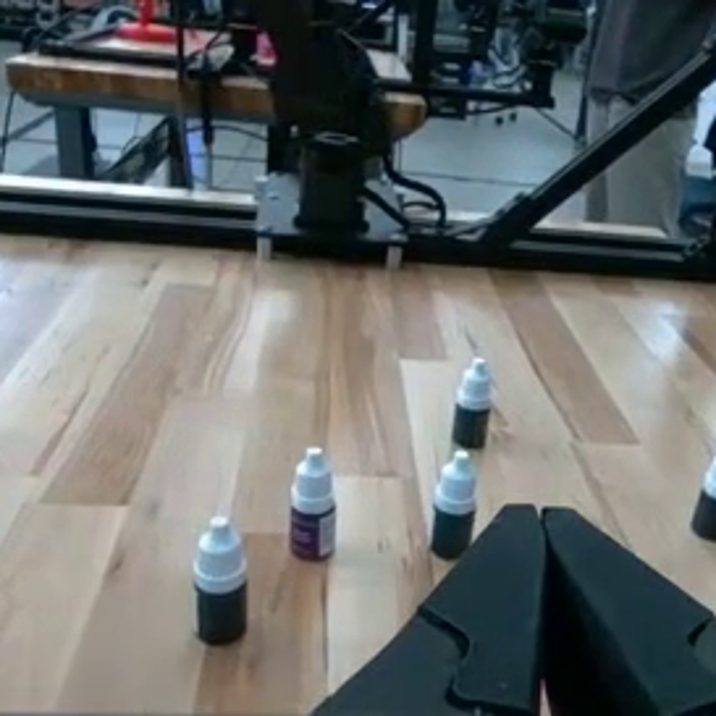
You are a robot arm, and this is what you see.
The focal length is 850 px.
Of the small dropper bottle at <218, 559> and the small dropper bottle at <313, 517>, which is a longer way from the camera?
The small dropper bottle at <313, 517>.
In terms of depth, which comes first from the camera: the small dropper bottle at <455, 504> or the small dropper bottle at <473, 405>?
The small dropper bottle at <455, 504>.
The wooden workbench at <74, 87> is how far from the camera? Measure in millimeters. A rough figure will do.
About 1287 mm.
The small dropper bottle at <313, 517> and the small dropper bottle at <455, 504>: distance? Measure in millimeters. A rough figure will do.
About 60 mm.
